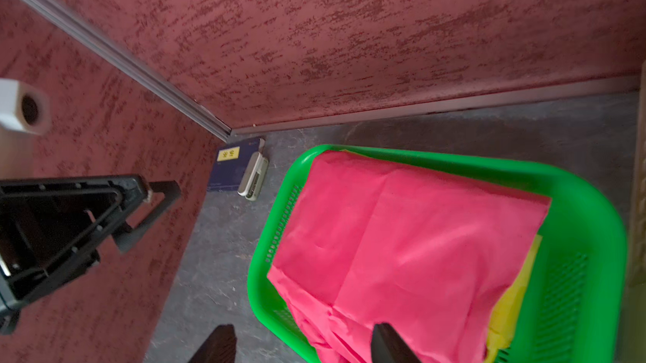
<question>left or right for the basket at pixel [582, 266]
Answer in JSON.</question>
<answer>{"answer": "right"}</answer>
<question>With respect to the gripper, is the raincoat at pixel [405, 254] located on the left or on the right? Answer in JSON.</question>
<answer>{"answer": "right"}</answer>
